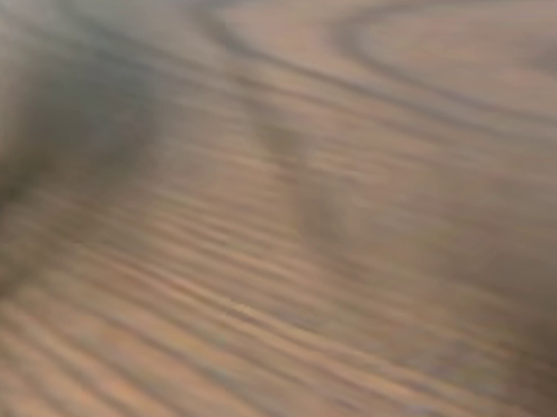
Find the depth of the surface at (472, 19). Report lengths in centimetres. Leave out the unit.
35.8
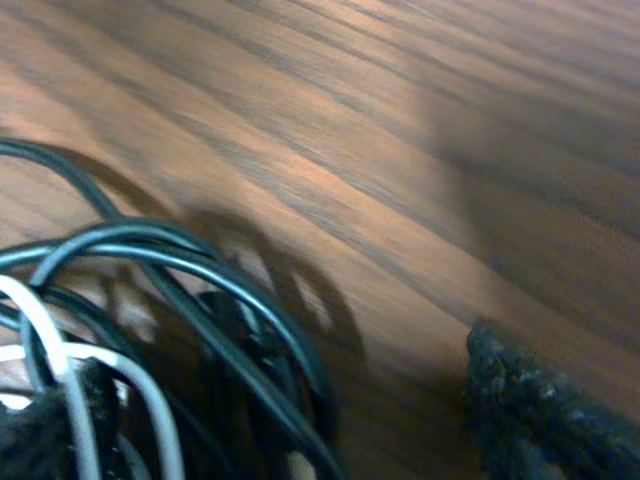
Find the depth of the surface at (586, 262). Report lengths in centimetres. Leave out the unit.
10.9
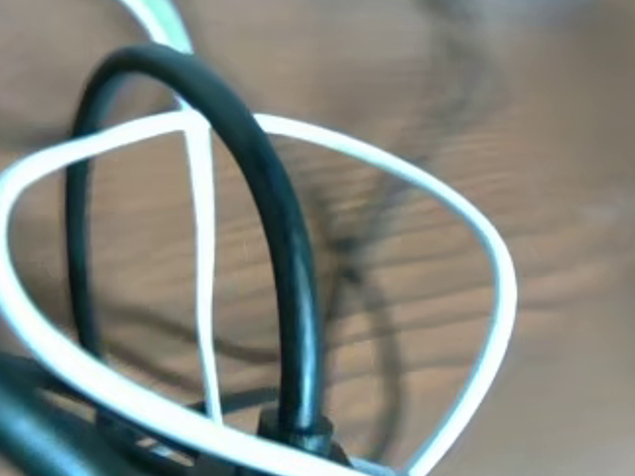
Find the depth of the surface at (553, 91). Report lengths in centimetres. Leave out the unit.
49.4
